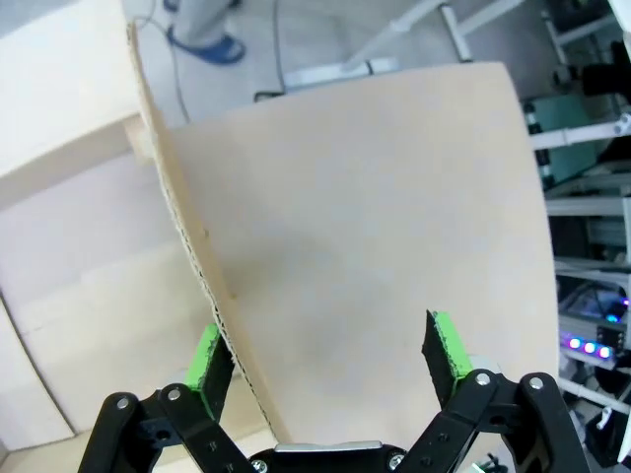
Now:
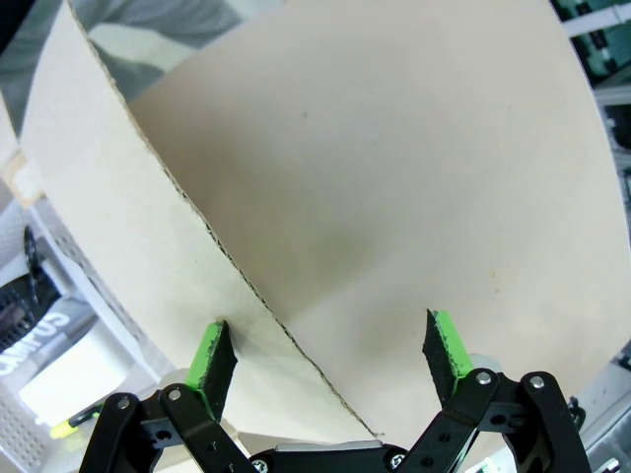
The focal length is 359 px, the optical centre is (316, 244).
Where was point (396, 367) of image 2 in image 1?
[378, 392]
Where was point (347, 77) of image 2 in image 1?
[386, 152]
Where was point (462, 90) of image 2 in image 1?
[458, 180]
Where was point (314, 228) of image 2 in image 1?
[340, 261]
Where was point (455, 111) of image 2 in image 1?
[451, 194]
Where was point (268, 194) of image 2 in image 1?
[312, 226]
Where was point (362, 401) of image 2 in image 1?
[344, 421]
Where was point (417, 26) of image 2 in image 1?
[438, 126]
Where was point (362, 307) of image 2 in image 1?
[362, 334]
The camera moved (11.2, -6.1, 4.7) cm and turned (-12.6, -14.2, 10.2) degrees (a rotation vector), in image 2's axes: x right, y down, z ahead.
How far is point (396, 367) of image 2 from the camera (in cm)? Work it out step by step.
Match in image 1: (378, 392)
Lens distortion: too large to triangulate
Estimated depth ≈ 34.3 cm
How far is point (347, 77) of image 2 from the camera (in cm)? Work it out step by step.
Match in image 1: (386, 152)
Lens distortion: too large to triangulate
Estimated depth ≈ 27.1 cm
